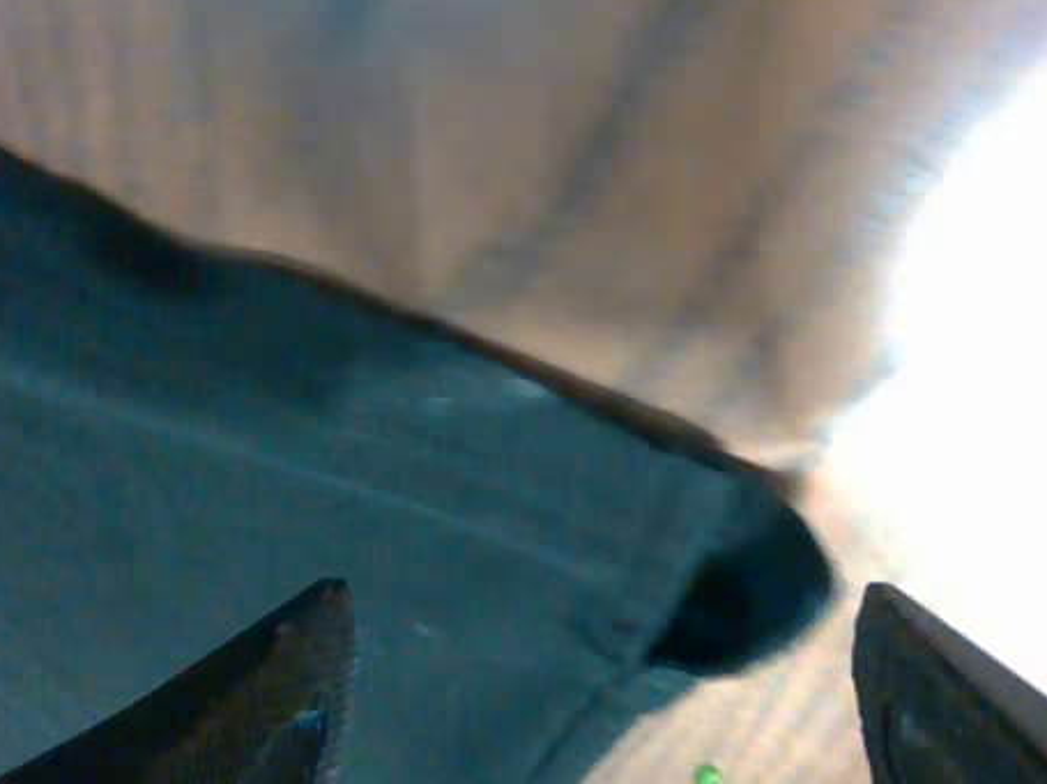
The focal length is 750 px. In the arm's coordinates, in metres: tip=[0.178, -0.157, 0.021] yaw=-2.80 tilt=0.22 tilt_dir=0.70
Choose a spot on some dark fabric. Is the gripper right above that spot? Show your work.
Dark fabric: at (180, 437)
Spot straight below the gripper: (650, 471)
Error right in the image ≈ -0.097 m
Error up in the image ≈ -0.010 m (measured in the arm's xy plane; from this camera angle, the point appears above the landing spot)
Image right, in the arm's axes = (cos(yaw), sin(yaw)) = (cos(-2.80), sin(-2.80)) = (-0.942, -0.335)
Image up, in the arm's axes = (-sin(yaw), cos(yaw)) = (0.335, -0.942)
Move = error right × image right + error up × image up = -0.097 × (-0.942, -0.335) + (-0.010) × (0.335, -0.942) = (0.088, 0.042) m
New position = tip + move = (0.178, -0.157) + (0.088, 0.042) = (0.266, -0.115) m
Distance to move = √(0.088² + 0.042²) = 0.098 m
Lined up (within 0.02 m)? 0.098 ≥ 0.02, so no
